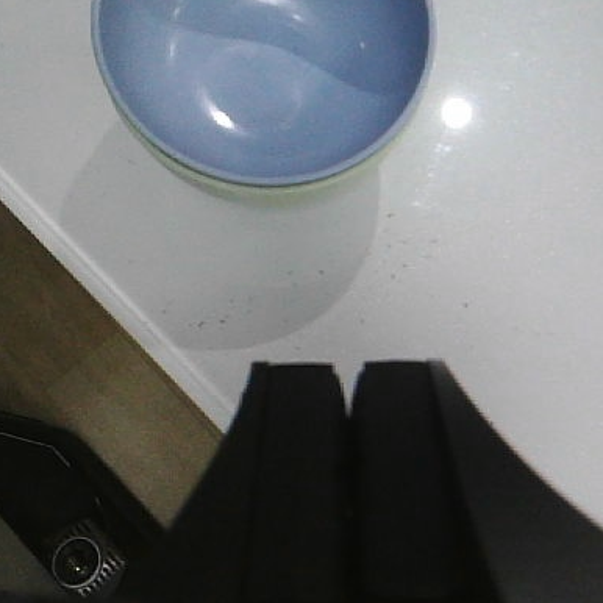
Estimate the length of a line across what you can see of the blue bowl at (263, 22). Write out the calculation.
Actual size ≈ 13.3 cm
Edges: (94, 29), (428, 29)
Size in pixels = 428 − 94 = 334 px
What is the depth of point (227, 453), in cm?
9.1
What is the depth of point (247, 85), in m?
0.36
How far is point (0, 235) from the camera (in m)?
1.10
